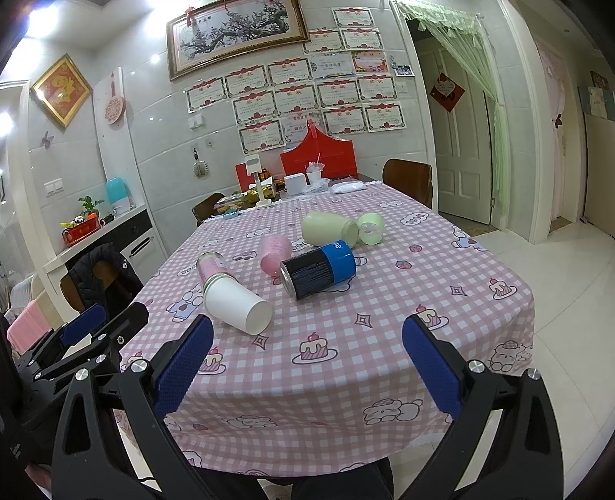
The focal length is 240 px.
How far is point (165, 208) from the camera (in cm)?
152.1
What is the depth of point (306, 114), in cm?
133.4
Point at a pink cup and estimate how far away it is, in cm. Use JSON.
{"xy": [276, 247], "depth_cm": 45.5}
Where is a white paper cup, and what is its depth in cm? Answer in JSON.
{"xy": [229, 301], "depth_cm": 31.5}
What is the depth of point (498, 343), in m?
0.226
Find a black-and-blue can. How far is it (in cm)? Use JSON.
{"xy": [308, 273], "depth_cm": 35.5}
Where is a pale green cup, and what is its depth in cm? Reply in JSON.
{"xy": [321, 228], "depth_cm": 49.1}
